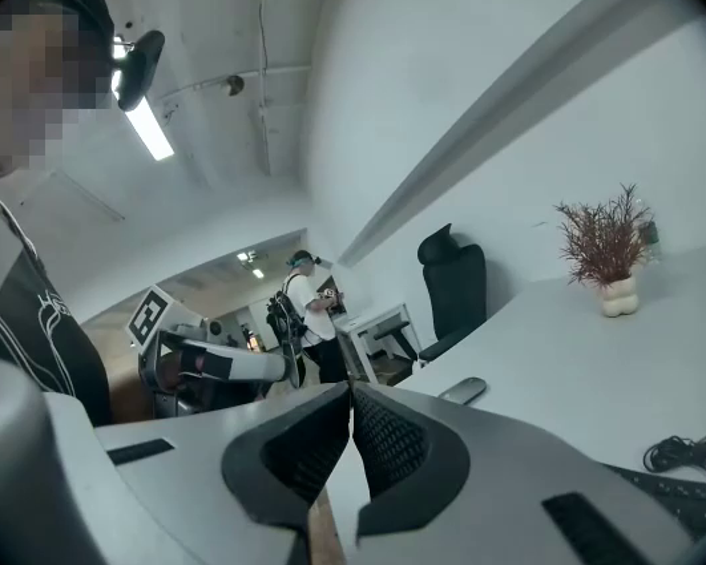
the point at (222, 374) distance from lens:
6.0 inches
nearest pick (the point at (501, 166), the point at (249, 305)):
The point at (501, 166)
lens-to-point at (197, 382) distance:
6.3 inches
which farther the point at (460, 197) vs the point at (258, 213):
The point at (258, 213)
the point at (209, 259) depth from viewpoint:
90.3 inches
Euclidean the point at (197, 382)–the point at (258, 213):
114.0 inches
